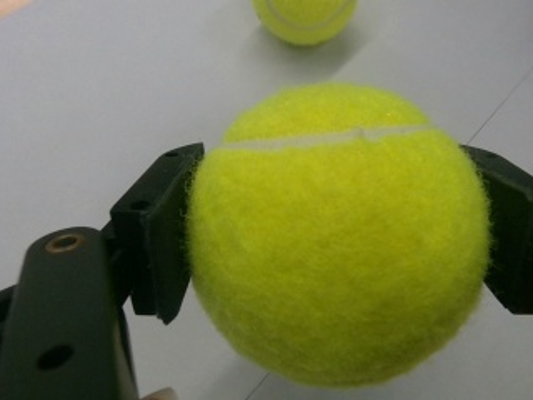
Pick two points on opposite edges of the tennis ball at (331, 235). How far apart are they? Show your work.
True span ≈ 6.7 cm
Edges: (189, 235), (488, 235)
Span in the image = 488 - 189 = 299 px
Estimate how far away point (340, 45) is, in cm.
23.9
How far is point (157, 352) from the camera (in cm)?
15.7
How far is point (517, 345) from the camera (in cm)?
16.0
